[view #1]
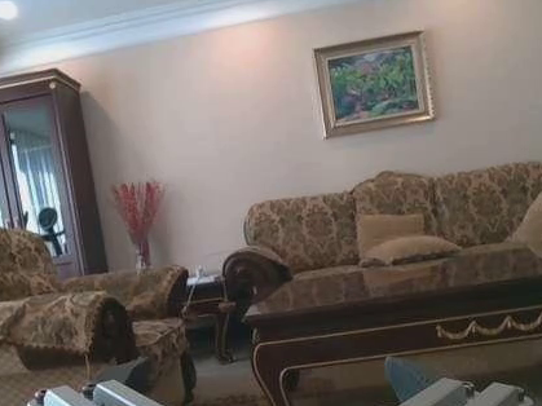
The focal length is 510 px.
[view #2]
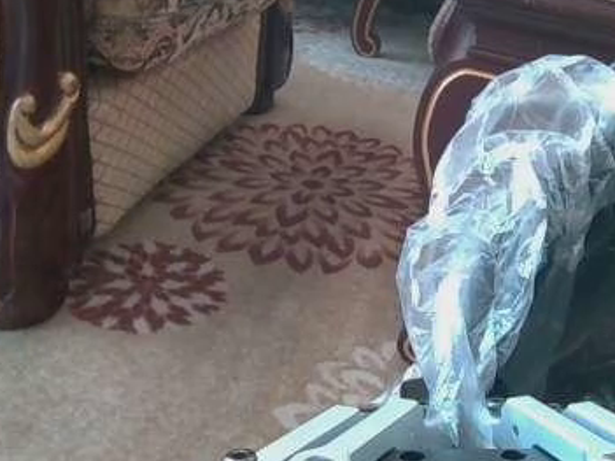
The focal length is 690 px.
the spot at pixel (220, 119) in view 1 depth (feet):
12.7
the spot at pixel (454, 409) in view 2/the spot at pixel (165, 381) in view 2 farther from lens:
spot at pixel (165, 381) in view 2
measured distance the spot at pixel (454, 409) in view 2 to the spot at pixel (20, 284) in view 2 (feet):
2.6
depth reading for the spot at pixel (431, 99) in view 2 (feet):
2.4
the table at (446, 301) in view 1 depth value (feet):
5.4
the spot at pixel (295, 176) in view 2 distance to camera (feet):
4.5
